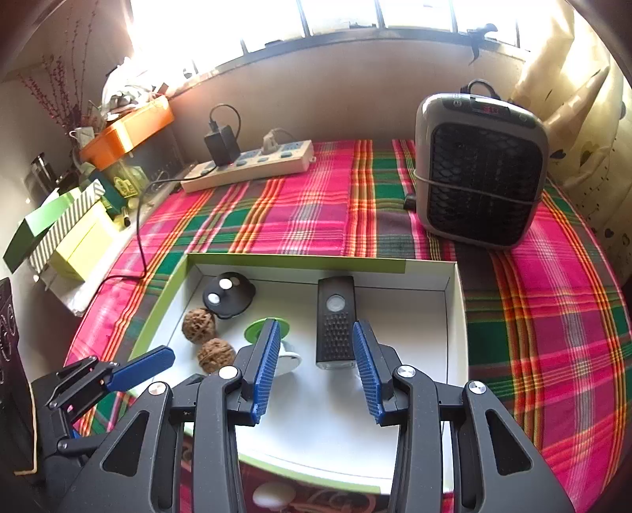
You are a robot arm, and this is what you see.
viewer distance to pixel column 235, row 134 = 18.9 in
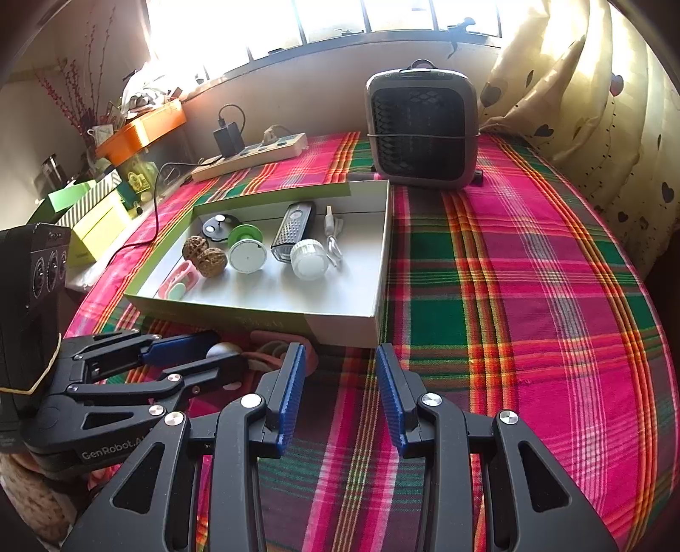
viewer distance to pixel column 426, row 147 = 8.8 in
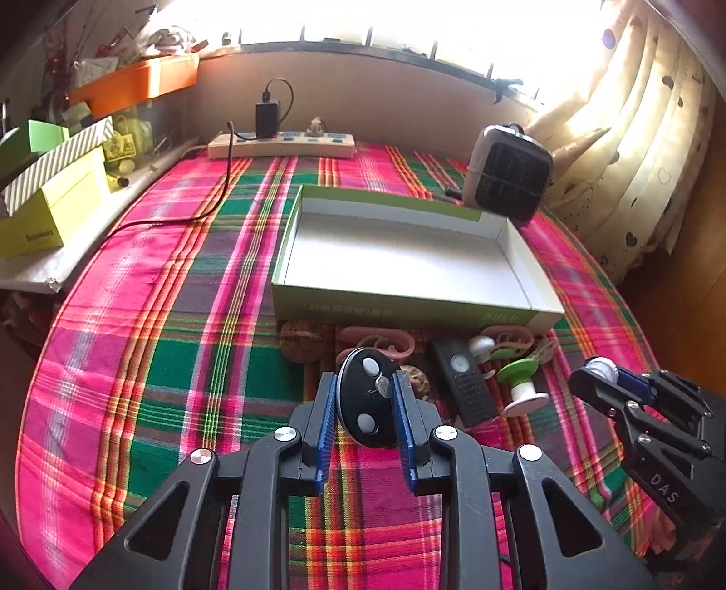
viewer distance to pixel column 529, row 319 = 8.0 in
